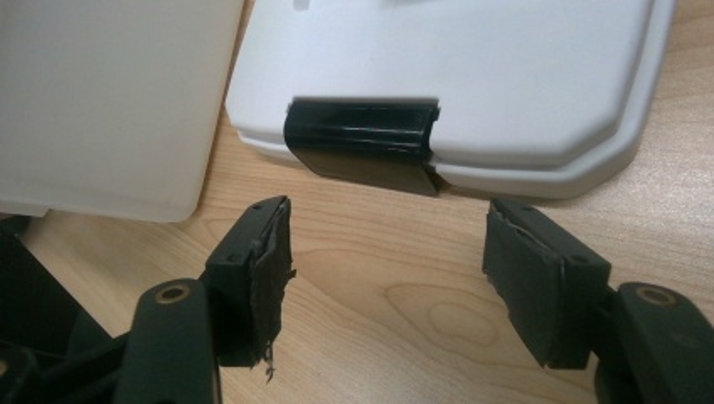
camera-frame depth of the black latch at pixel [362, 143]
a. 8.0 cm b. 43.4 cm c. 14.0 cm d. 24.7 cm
c
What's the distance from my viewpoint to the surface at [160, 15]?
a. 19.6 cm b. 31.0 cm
a
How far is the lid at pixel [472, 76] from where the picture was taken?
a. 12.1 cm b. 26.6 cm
a
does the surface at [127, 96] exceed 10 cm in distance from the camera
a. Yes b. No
a
